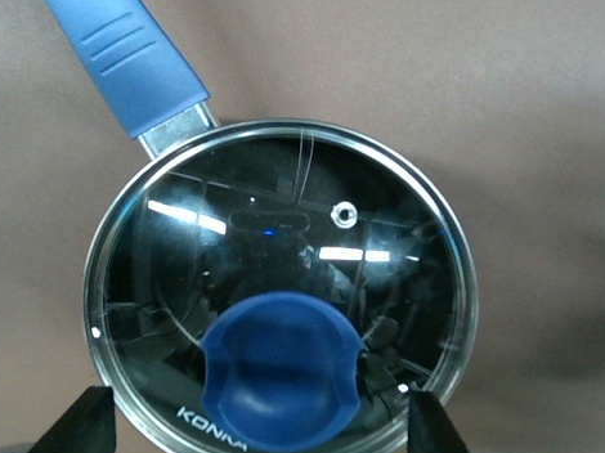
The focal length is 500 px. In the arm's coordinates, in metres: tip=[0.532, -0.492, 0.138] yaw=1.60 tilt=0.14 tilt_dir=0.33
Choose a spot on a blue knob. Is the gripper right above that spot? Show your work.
Blue knob: at (281, 369)
Going straight down, the gripper lands at: (263, 395)
Gap right in the image ≈ 0.007 m
Gap up in the image ≈ 0.008 m
Image right, in the arm's axes = (cos(yaw), sin(yaw)) = (cos(1.60), sin(1.60)) = (-0.029, 1.000)
Image up, in the arm's axes = (-sin(yaw), cos(yaw)) = (-1.000, -0.029)
Move = gap right * image right + gap up * image up = 0.007 * (-0.029, 1.000) + 0.008 * (-1.000, -0.029) = (-0.008, 0.007) m
Target = tip + move = (0.532, -0.492) + (-0.008, 0.007) = (0.524, -0.485) m
Distance to move = sqrt((-0.008)^2 + 0.007^2) = 0.011 m
Lined up (within 0.02 m)? 0.011 < 0.02, so yes
